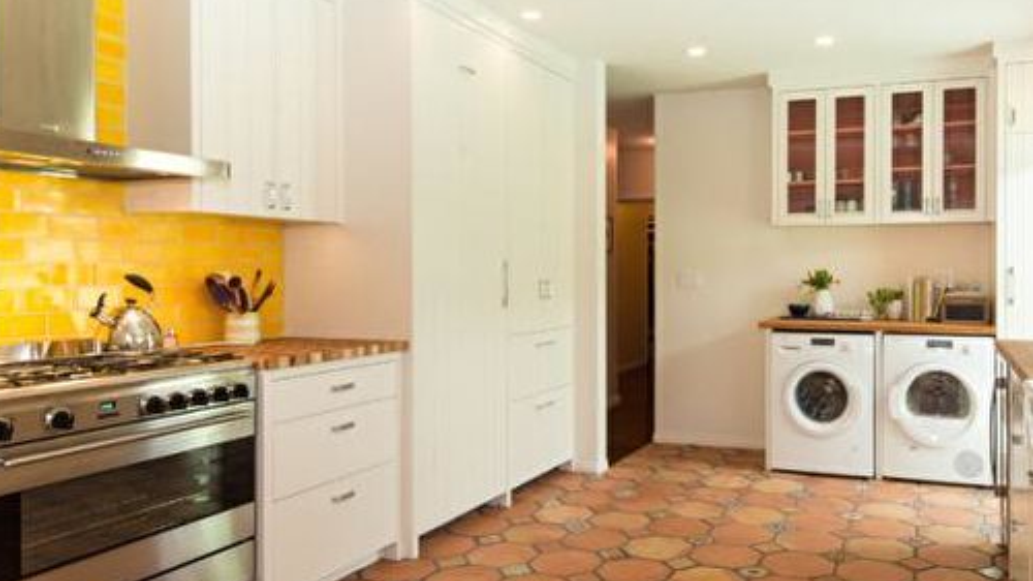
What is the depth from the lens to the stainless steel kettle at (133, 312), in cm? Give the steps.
Edges: (88, 316), (157, 317)
Physical size across the view ≈ 22.5 cm
Apparent size = √((157 - 88)² + (317 - 316)²) = 69 px
Focal length ≈ 860 px
Distance = focal length × physical size / apparent size = 860 × 22.5 / 69 = 280.4 cm
